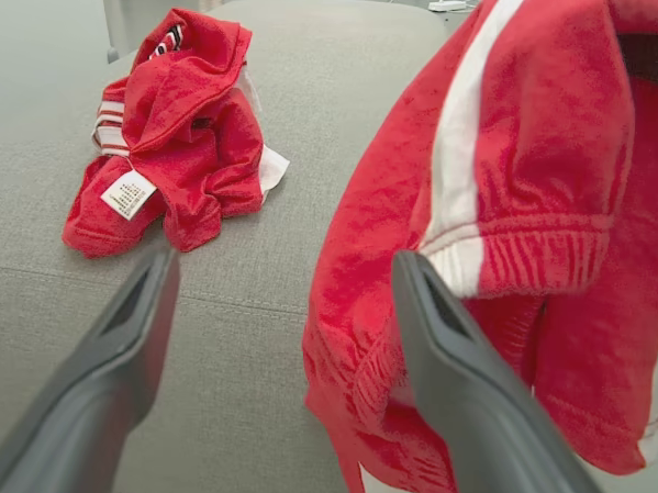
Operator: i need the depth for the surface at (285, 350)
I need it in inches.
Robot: I'd estimate 14.0 inches.
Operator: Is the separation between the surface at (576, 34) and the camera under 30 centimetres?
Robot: Yes
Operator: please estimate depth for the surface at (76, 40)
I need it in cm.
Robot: It's roughly 111.4 centimetres from the lens.
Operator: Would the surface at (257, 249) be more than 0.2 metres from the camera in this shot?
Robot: Yes
